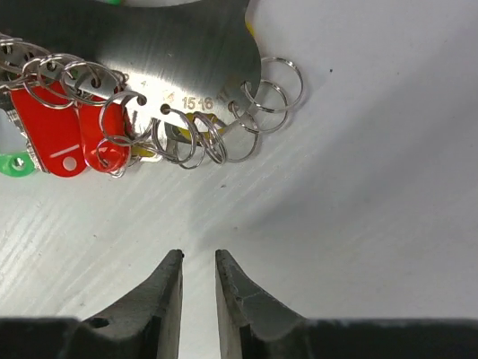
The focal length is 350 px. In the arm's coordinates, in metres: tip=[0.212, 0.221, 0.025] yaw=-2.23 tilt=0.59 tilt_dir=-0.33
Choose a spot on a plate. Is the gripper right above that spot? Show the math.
Plate: pixel (186, 54)
Going straight down, the gripper lands at: (207, 240)
Offset right in the picture: about -0.007 m
Offset up in the picture: about 0.079 m
Picture right, in the arm's axes = (cos(yaw), sin(yaw)) = (cos(-2.23), sin(-2.23)) = (-0.612, -0.790)
Picture up, in the arm's axes = (-sin(yaw), cos(yaw)) = (0.790, -0.612)
Move = offset right * picture right + offset up * picture up = -0.007 * (-0.612, -0.790) + 0.079 * (0.790, -0.612) = (0.067, -0.043) m
Goal = tip + move = (0.212, 0.221) + (0.067, -0.043) = (0.279, 0.178) m
Distance to move = sqrt(0.067^2 + (-0.043)^2) = 0.080 m
Lined up (within 0.02 m)? 0.080 >= 0.02, so no
